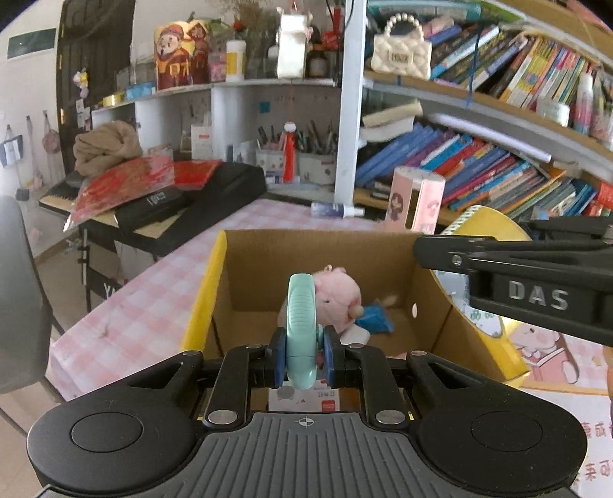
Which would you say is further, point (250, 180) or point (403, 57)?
point (250, 180)

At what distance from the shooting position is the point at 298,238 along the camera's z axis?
1.010 feet

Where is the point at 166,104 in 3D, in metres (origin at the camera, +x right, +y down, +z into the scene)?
(-0.559, -0.629, 0.894)

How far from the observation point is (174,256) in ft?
1.51

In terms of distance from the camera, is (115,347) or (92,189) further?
(92,189)

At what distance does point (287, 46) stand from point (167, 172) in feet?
1.45

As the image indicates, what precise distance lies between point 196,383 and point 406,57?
1.976ft

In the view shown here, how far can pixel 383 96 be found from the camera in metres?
0.62

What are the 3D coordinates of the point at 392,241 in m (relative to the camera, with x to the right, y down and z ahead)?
(0.096, -0.027, 0.317)

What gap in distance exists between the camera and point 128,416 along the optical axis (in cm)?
5.2

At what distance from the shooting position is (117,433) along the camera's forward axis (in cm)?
4.6

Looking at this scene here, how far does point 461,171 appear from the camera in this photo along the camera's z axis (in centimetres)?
56.6

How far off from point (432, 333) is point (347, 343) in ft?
0.34

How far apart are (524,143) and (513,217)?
182mm

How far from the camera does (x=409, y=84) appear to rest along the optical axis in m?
0.47

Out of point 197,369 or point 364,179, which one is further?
point 364,179

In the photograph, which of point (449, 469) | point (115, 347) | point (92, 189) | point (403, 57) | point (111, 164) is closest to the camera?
point (449, 469)

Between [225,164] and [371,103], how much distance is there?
41.4 cm

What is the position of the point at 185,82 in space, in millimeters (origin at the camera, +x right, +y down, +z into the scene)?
(-376, -557, 687)

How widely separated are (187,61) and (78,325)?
77.4 centimetres

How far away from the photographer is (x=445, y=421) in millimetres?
54

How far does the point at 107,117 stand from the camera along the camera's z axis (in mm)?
903

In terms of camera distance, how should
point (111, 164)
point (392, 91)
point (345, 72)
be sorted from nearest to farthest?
point (345, 72) < point (392, 91) < point (111, 164)
